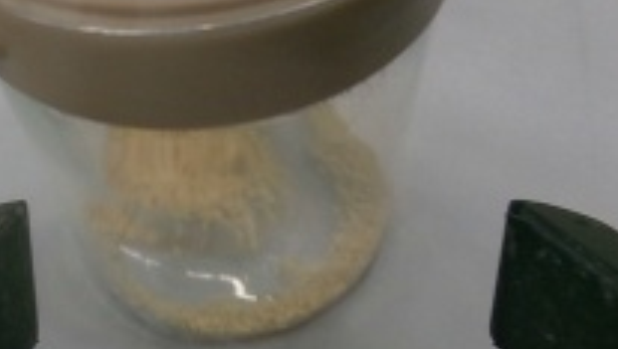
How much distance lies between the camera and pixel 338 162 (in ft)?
0.586

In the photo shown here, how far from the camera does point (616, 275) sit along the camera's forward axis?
0.262 feet

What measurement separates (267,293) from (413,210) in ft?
0.142

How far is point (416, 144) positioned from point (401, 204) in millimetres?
20

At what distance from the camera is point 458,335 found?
15.0 cm

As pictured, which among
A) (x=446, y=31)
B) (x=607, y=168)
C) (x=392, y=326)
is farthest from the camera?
(x=446, y=31)

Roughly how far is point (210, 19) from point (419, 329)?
0.095 m

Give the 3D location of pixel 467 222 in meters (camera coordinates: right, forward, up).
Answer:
(0.038, 0.167, -0.012)

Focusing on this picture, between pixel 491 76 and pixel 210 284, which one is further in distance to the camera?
pixel 491 76

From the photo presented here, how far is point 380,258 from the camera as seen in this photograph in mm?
161

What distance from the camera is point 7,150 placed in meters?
0.178

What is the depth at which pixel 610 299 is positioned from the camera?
0.079 metres

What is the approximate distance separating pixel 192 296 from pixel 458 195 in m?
0.072

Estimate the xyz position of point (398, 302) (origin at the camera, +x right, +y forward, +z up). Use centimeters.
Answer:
(2.0, 15.4, -3.0)

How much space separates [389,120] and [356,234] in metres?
0.039

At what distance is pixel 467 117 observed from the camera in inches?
7.37

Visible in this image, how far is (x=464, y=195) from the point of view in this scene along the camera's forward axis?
172 mm

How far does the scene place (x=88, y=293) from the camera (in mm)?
153

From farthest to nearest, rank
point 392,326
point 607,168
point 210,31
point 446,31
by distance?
point 446,31 → point 607,168 → point 392,326 → point 210,31

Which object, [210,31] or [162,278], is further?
[162,278]

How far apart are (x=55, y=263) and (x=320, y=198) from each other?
0.231ft

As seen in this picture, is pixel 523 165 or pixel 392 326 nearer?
pixel 392 326

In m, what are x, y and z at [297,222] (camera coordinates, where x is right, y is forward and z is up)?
(-0.004, 0.166, -0.012)
